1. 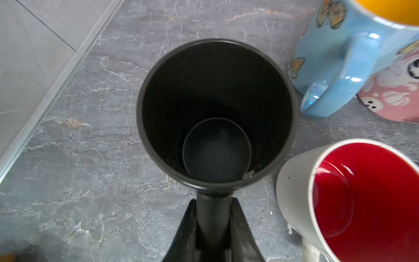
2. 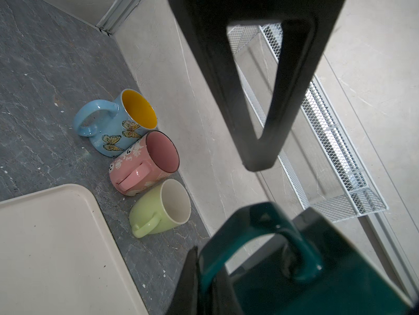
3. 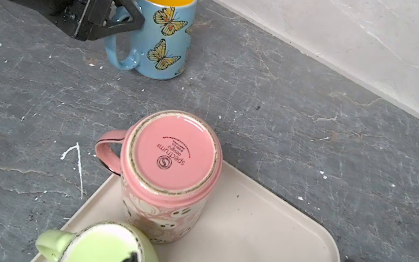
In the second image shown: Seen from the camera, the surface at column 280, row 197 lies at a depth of 50.7cm.
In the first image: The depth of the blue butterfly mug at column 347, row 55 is 11.4cm.
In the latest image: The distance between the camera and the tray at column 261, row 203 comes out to 37.1cm.
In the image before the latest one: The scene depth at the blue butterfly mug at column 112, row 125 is 31.1cm.
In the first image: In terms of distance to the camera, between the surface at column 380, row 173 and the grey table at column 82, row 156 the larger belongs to the grey table at column 82, row 156.
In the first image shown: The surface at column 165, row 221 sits 19.2cm from the camera.
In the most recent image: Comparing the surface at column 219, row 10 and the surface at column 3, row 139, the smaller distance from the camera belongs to the surface at column 3, row 139.
